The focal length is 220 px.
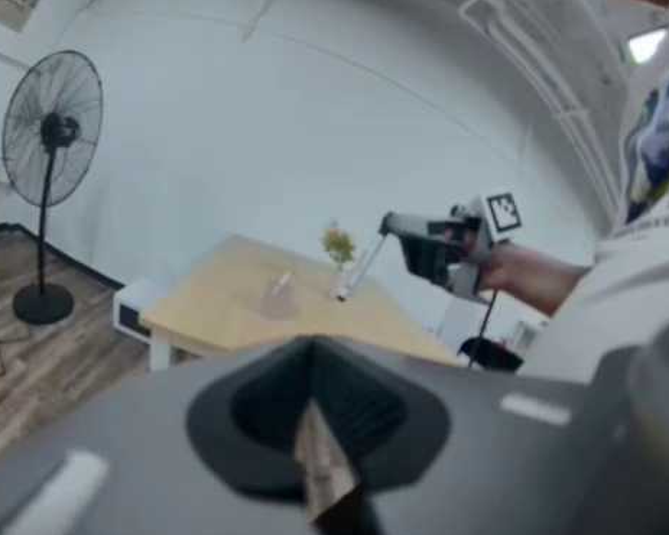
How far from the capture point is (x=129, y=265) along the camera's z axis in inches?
46.28

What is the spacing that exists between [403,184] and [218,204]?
4.138ft

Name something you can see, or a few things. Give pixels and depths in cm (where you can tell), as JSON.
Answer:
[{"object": "standing fan", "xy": [49, 200]}, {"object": "pen", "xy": [282, 284], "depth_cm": 60.7}]

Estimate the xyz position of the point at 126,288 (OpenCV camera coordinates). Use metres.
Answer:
(-1.222, 0.182, 0.980)

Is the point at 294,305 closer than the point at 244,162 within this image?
Yes

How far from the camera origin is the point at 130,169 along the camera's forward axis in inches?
38.61

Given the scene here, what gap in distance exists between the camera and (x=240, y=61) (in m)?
0.93

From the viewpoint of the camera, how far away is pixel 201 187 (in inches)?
45.15

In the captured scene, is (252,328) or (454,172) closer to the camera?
(252,328)

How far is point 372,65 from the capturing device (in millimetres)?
1126

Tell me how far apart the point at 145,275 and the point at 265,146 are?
4.069 ft

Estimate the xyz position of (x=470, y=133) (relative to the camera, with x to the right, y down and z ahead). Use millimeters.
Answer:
(1150, -1034, 1447)

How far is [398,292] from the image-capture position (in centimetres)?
167.8

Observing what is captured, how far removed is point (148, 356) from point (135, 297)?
0.34 meters

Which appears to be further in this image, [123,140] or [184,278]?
[123,140]

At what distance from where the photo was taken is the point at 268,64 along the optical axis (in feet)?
3.22

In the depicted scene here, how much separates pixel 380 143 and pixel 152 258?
176.7cm

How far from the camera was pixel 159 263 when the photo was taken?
1229 mm
